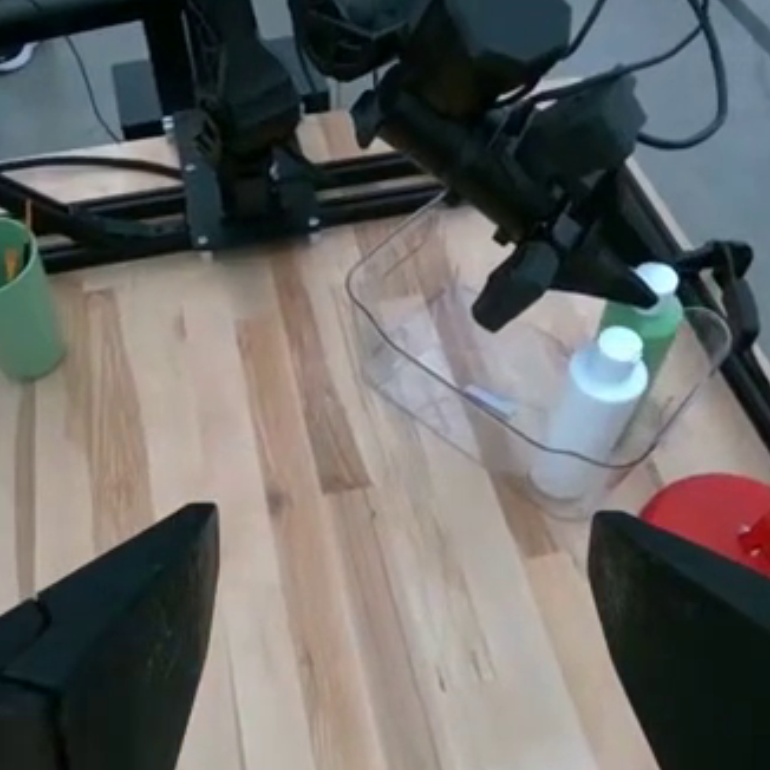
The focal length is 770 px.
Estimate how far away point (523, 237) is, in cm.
46.9
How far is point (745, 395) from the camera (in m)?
0.637
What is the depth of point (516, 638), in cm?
53.5
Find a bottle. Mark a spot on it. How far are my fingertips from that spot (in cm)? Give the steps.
Where the fingertips would meet: at (410, 538), depth ≈ 10.9 cm
Bottle: at (605, 383), depth ≈ 47.7 cm
Ahead = object depth - fingertip depth = 47.7 - 10.9 = 36.8 cm
Right of the fingertips ≈ 15.7 cm
Down from the fingertips ≈ -3.4 cm
Total distance = √(ahead² + right² + down²) = √(36.8² + 15.7² + (-3.4)²) = 40.2 cm
